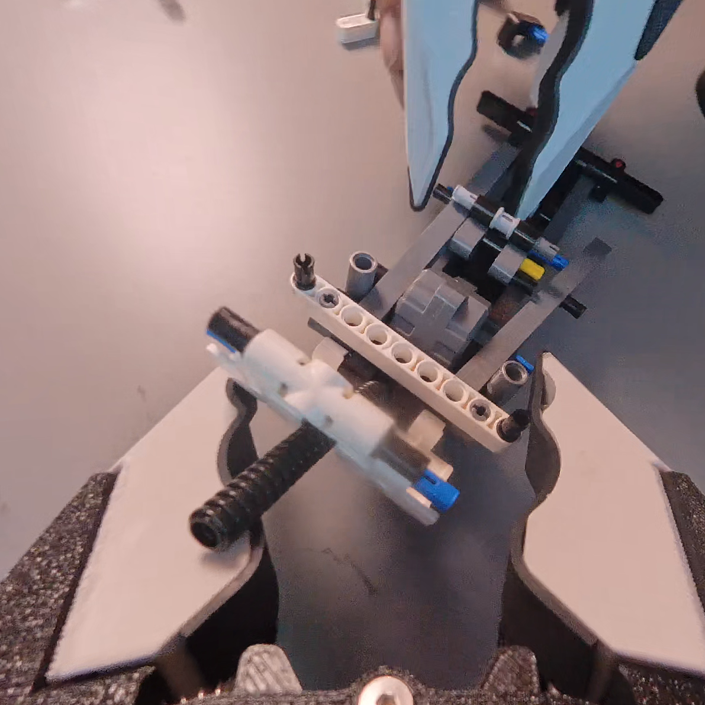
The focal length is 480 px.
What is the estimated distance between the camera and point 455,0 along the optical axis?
0.154m

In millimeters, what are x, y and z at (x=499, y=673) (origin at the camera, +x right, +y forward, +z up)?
(18, 53, -40)

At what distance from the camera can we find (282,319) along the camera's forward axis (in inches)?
7.52

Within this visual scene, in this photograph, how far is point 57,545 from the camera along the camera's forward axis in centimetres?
7.7

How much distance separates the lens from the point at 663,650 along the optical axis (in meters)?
0.054

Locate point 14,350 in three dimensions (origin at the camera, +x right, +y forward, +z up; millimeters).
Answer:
(-111, 174, -1)

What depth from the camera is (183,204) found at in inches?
8.29

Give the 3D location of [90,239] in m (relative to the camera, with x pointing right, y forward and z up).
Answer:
(-0.096, 0.198, 0.041)

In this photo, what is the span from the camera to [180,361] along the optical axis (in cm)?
17.9

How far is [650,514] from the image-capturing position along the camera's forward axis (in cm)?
7.4

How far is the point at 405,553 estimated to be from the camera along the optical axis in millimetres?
154

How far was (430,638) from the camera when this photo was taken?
143 mm

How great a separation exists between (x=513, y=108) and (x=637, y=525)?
0.226 meters
